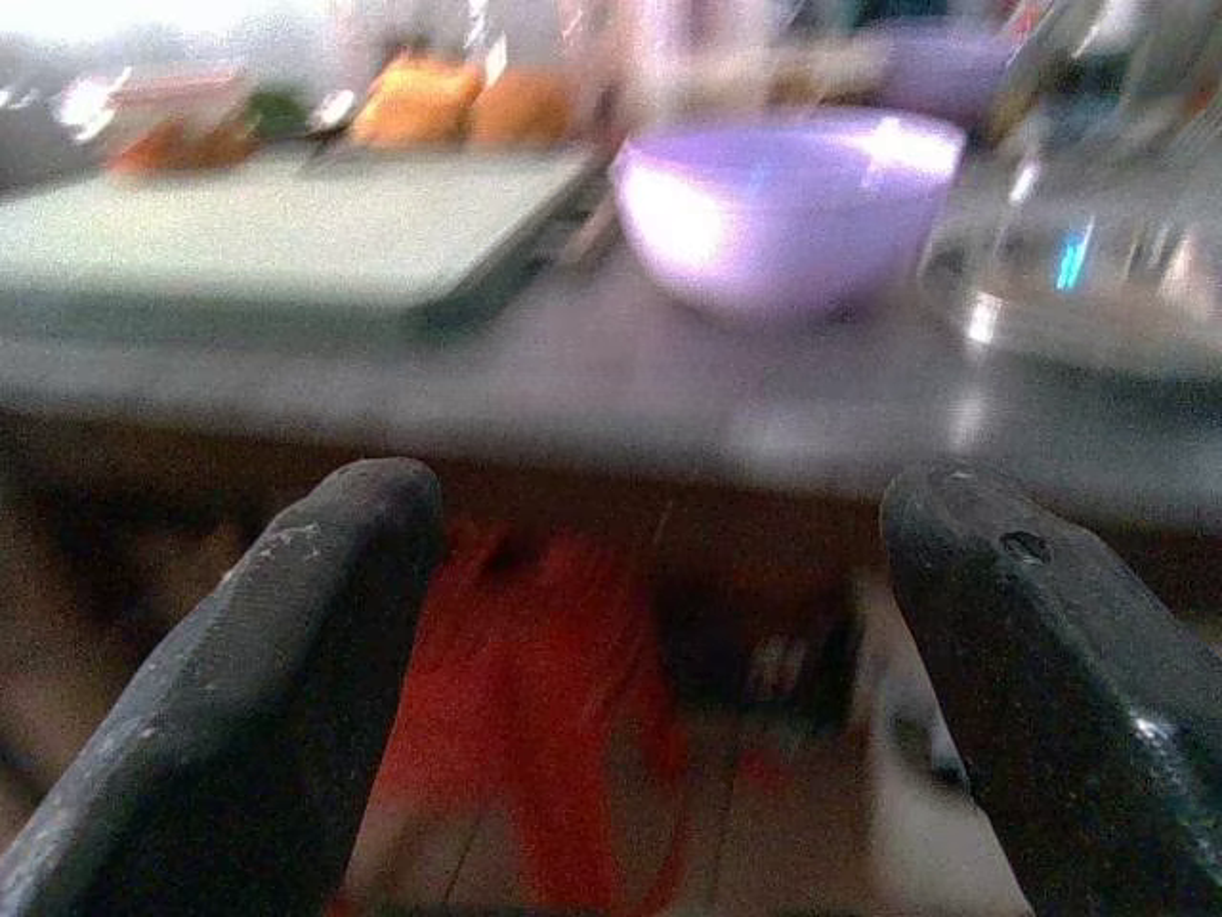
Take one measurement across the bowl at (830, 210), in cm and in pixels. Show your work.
Real span ≈ 12.5 cm
Edge pixels: (627, 237), (945, 196)
Apparent span = sqrt((945 - 627)^2 + (237 - 196)^2) = 321 px
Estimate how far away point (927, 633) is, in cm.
8.9
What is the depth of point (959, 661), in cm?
8.1
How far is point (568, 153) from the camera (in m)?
0.54
